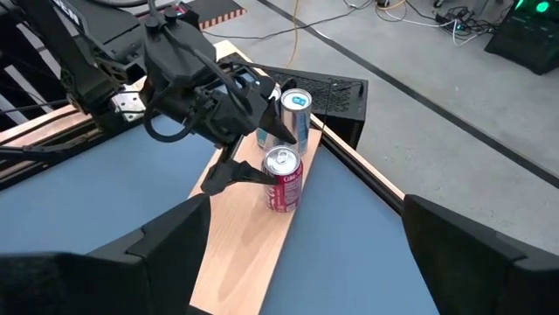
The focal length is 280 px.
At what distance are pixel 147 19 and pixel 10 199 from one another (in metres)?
0.566

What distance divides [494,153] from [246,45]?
1890 millimetres

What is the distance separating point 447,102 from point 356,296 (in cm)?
178.3

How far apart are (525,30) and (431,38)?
60.9 cm

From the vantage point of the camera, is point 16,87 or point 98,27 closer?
point 98,27

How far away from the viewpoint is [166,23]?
0.952 ft

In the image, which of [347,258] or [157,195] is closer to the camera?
[347,258]

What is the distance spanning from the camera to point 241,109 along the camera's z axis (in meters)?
0.349

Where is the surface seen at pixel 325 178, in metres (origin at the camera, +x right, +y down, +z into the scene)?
(0.092, 0.044, 0.611)

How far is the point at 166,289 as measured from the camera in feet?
0.237

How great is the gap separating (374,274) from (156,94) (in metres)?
0.444

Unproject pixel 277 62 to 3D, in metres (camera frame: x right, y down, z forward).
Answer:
(-0.042, -0.731, 2.150)

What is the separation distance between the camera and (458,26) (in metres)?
2.425

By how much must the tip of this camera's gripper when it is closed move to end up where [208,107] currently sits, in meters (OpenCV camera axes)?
(-0.102, -0.081, 0.237)

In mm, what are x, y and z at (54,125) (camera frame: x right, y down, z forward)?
(-529, -76, 644)

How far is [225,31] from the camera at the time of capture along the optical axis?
2428 millimetres

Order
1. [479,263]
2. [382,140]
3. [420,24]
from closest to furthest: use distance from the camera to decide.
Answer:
[479,263], [382,140], [420,24]

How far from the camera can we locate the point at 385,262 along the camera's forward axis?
504mm

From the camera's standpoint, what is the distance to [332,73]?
206.1 centimetres

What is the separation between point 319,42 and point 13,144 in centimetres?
212.9

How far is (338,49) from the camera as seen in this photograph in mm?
2245

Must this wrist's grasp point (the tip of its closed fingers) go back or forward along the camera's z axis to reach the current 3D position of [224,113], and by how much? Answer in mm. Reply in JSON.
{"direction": "forward", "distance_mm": 245}

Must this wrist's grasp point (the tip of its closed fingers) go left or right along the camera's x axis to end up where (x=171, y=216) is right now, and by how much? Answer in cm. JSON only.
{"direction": "left", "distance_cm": 4.3}

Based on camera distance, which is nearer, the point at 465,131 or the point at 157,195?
the point at 157,195

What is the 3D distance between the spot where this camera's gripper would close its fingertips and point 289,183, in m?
0.330

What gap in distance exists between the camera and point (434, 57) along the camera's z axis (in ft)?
7.095

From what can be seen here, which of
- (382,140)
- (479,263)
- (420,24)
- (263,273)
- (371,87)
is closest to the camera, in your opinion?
(479,263)
